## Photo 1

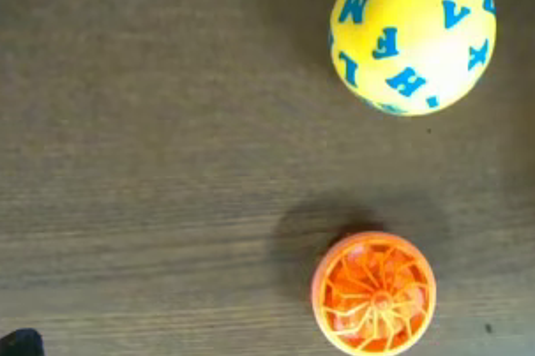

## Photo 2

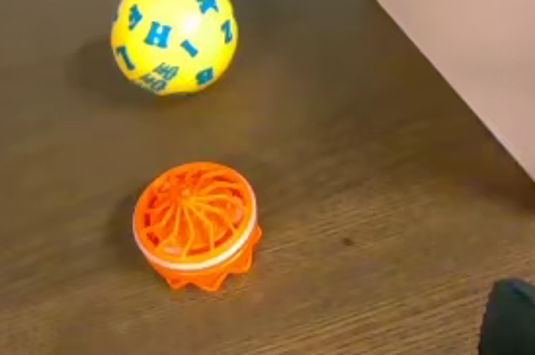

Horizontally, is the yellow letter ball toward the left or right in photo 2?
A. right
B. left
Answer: B
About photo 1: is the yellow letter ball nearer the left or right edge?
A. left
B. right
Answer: B
